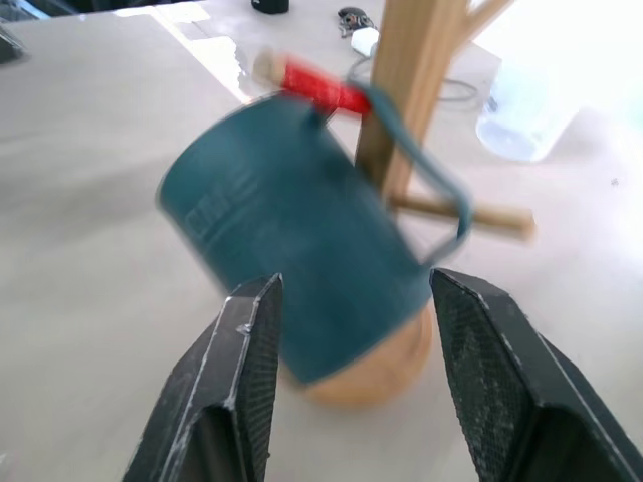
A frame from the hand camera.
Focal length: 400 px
<question>Nearer to camera: the spot at (538, 368), or the spot at (350, 402)?</question>
<answer>The spot at (538, 368)</answer>
<question>Work out how far the spot at (222, 159) is from the camera's viewpoint.</question>
<answer>Approximately 14.9 cm</answer>
<question>Please tell me the depth of the spot at (615, 191) as seen from the camera.</question>
<answer>Approximately 37.9 cm</answer>
